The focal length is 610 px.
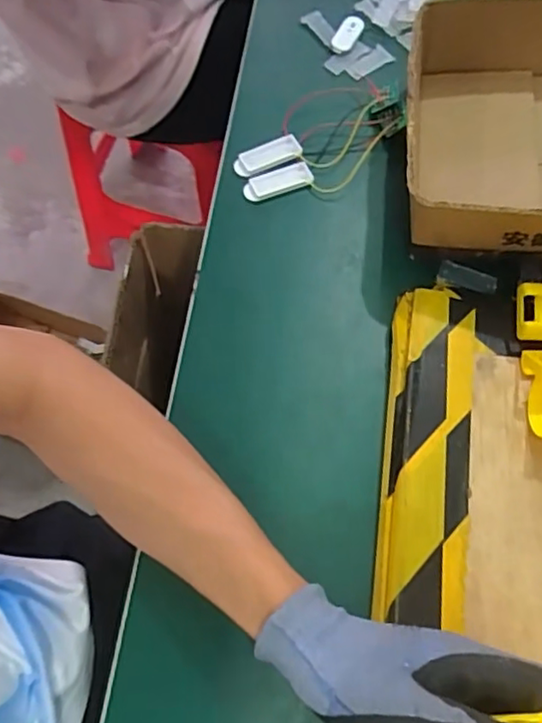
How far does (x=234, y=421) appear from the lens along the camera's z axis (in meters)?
0.443

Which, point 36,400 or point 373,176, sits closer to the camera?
point 36,400

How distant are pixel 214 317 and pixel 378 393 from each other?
5.35 inches

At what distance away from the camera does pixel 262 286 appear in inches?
18.85

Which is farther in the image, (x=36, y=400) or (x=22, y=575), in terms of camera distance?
(x=22, y=575)

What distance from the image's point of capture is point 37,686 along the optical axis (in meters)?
0.454

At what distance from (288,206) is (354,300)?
102 mm

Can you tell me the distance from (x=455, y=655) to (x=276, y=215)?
1.174ft

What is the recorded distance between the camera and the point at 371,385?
44.8 centimetres

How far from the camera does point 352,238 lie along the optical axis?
499mm

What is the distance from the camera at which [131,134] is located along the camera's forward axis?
0.853m

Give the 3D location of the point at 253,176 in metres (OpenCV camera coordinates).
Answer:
(-0.011, -0.151, 0.514)

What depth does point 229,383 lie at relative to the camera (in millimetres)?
455

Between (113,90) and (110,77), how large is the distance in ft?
0.057

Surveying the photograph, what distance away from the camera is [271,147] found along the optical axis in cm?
52.6

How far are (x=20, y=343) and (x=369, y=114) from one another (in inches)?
13.77

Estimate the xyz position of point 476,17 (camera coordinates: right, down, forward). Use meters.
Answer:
(0.176, -0.289, 0.510)

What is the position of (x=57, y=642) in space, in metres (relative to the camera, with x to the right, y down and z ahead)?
(-0.158, 0.214, 0.473)

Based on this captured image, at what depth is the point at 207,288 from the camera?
1.561 feet

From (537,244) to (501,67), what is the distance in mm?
215
